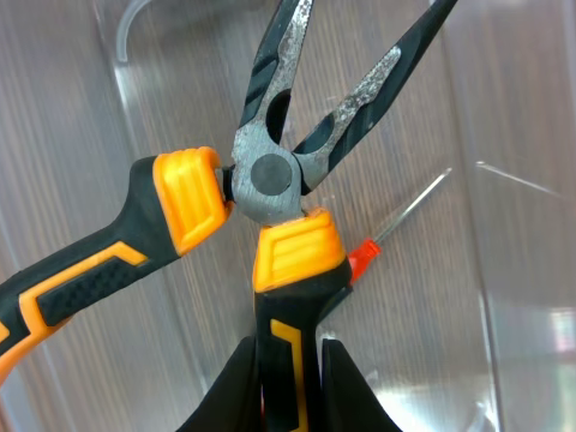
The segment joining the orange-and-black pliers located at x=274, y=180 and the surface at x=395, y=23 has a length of 0.14 m.
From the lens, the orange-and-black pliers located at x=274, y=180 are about 0.08 m away.
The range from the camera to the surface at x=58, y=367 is 0.24 m.
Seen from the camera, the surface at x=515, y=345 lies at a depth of 0.20 m.
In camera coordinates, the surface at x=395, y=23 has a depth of 0.18 m.
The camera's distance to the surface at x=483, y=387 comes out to 0.20 m.
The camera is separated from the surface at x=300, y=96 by 0.19 m.
